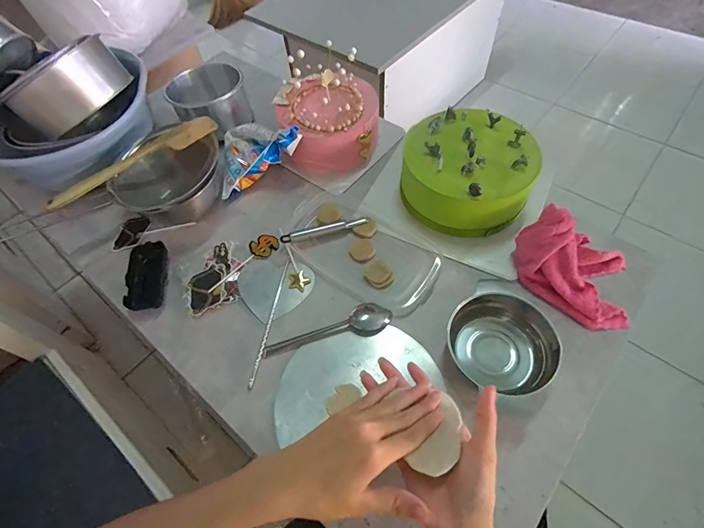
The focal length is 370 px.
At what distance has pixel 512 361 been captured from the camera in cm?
46.3

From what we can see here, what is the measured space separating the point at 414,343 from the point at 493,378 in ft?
0.34

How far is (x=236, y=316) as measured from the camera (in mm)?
530

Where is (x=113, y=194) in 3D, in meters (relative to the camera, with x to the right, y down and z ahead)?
(-0.369, -0.108, 0.579)

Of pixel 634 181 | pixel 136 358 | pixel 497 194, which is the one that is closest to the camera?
pixel 497 194

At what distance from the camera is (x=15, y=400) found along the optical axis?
687 millimetres

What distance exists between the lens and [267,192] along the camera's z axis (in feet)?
2.13

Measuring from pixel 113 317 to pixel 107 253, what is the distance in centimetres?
77.1

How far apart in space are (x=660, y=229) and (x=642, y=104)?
0.63 m

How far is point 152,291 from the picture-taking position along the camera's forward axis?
544 mm

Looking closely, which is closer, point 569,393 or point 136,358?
point 569,393

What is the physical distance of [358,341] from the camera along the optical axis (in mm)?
492

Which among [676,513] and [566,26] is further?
[566,26]

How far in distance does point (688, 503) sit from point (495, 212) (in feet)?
2.56

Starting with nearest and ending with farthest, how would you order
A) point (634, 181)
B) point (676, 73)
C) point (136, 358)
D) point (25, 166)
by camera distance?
1. point (25, 166)
2. point (136, 358)
3. point (634, 181)
4. point (676, 73)

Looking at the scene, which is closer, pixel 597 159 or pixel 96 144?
pixel 96 144

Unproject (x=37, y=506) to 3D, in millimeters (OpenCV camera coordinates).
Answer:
(-491, 379, 584)

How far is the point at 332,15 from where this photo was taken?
124.5 cm

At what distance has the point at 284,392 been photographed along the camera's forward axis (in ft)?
1.54

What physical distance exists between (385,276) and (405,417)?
241 millimetres

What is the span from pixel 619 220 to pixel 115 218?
135.6cm

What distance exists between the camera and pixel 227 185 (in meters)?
0.64

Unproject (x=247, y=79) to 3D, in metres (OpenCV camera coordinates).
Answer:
(-0.252, -0.444, 0.900)
